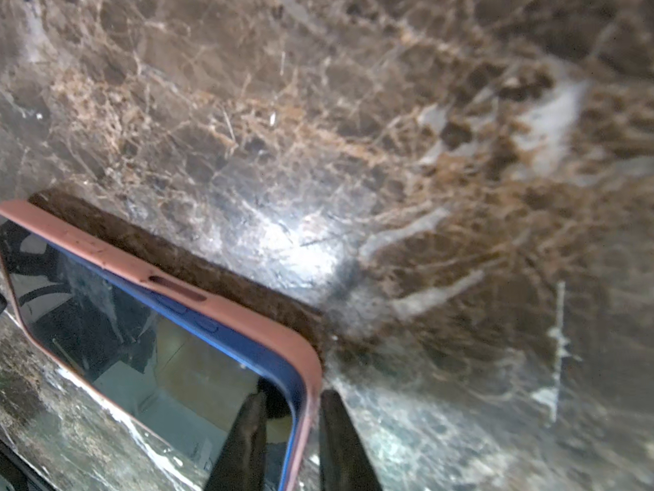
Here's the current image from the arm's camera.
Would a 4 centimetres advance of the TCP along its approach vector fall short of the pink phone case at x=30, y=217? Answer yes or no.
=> yes
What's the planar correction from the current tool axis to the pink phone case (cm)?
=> For the TCP to aim directly at the pink phone case, the required in-plane correction is 10.0 centimetres to the left and 2.9 centimetres up.
